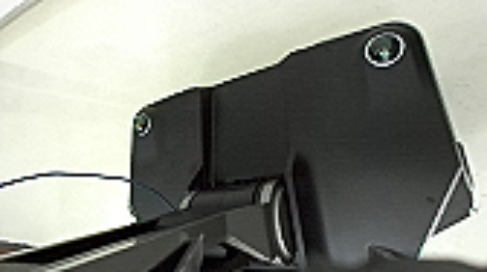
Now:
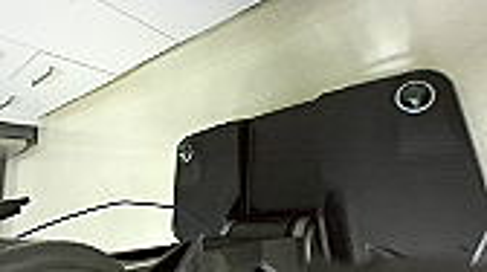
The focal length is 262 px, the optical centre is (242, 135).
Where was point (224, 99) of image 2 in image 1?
[186, 72]
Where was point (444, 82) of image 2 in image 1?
[413, 33]
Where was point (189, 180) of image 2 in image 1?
[147, 155]
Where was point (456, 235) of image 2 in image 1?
[423, 189]
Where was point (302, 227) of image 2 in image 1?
[270, 192]
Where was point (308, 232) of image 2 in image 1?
[276, 195]
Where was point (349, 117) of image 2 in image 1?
[317, 75]
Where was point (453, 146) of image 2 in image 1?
[421, 99]
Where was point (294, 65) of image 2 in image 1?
[259, 33]
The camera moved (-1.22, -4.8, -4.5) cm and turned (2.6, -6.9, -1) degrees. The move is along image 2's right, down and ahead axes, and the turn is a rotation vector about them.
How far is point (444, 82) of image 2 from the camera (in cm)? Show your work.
Match in image 1: (413, 33)
Lens distortion: small
Without the rotation = (413, 33) rotated by (-2.6, 6.9, 1) degrees = (460, 41)
Parallax in y = 41 - 82 = -41 px
Pixels from centre = 41 - 135 = -94 px
Depth = (focal length * move down - pixels from centre * move ahead) / parallax = (262 * (-4.8) - (-94) * (-4.5)) / (-41) = (-1257.6 - 423) / (-41) = -1680.6 / (-41) = 41.0 cm
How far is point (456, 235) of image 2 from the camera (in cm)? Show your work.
Match in image 1: (423, 189)
Lens distortion: small
Without the rotation = (423, 189) rotated by (-2.6, 6.9, 1) degrees = (475, 211)
Parallax in y = 211 - 235 = -24 px
Pixels from centre = 211 - 135 = 76 px
Depth = (focal length * move down - pixels from centre * move ahead) / parallax = (262 * (-4.8) - 76 * (-4.5)) / (-24) = (-1257.6 - (-342)) / (-24) = -915.6 / (-24) = 38.1 cm
